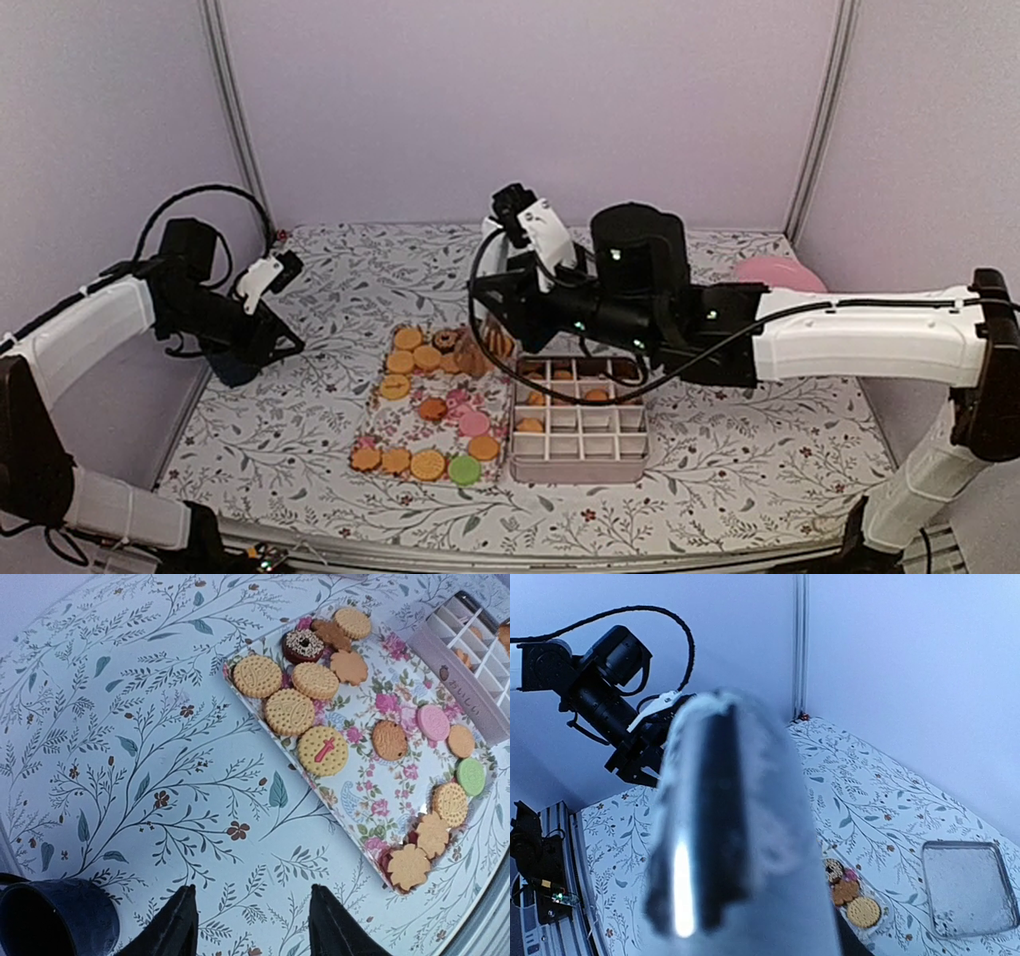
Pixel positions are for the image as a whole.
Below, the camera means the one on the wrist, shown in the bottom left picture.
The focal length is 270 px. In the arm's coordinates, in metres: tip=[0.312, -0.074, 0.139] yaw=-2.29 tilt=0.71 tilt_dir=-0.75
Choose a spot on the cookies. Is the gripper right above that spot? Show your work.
Cookies: at (322, 751)
Spot straight below the gripper: (250, 862)
Error right in the image: about 0.067 m
Error up in the image: about 0.098 m
Image right, in the arm's axes = (cos(yaw), sin(yaw)) = (cos(-2.29), sin(-2.29)) = (-0.659, -0.752)
Image up, in the arm's axes = (-sin(yaw), cos(yaw)) = (0.752, -0.659)
Move = error right * image right + error up * image up = 0.067 * (-0.659, -0.752) + 0.098 * (0.752, -0.659) = (0.030, -0.115) m
Target = tip + move = (0.312, -0.074) + (0.030, -0.115) = (0.342, -0.189) m
Length of the move = sqrt(0.030^2 + (-0.115)^2) = 0.119 m
Lined up (within 0.02 m)? 0.119 >= 0.02, so no
